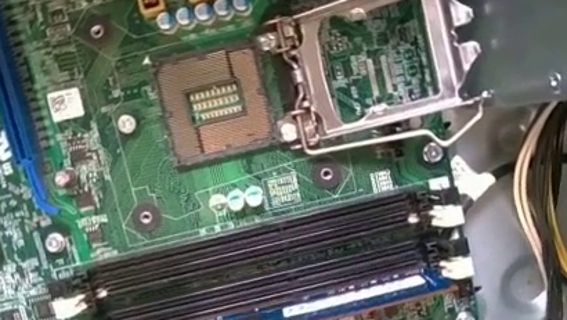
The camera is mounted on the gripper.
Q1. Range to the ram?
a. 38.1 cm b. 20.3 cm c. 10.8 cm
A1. b.

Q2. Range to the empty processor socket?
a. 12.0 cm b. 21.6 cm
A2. b.

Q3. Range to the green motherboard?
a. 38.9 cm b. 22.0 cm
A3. b.

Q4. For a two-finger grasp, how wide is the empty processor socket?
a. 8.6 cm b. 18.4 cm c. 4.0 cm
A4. c.

